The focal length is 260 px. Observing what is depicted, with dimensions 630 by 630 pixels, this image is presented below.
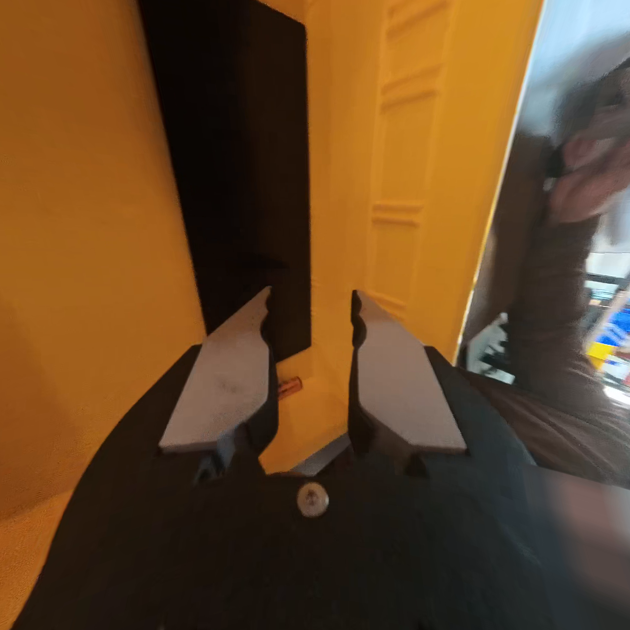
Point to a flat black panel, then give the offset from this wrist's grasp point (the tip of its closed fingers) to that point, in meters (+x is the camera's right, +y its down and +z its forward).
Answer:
(238, 170), offset (-0.039, -0.059, -0.018)

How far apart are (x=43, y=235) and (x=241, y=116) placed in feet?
0.323

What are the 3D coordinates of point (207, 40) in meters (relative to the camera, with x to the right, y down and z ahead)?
(-0.045, -0.115, 0.111)

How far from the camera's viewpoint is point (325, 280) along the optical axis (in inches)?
7.12

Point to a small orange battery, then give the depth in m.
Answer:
(291, 388), 0.197 m

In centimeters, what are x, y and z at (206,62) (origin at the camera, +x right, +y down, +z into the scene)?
(-4.6, -10.8, 11.3)

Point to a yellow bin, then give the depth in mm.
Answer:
(85,204), 106 mm

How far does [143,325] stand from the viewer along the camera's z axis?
13.2 centimetres

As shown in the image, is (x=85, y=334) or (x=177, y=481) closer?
(x=177, y=481)

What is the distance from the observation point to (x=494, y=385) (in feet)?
1.748

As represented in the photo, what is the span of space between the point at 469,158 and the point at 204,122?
0.373ft

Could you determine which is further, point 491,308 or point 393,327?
point 491,308

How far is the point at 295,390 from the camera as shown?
0.201 metres

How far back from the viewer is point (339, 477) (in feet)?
0.177

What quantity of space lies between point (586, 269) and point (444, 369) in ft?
1.704

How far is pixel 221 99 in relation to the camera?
0.120 meters

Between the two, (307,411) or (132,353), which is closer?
(132,353)

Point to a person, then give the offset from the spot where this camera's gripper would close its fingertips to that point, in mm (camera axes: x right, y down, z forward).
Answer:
[562, 204], offset (334, -134, 204)

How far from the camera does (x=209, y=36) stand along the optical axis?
0.111m

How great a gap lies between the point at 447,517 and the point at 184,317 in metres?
0.139

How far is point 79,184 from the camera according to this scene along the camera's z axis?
10.3 centimetres
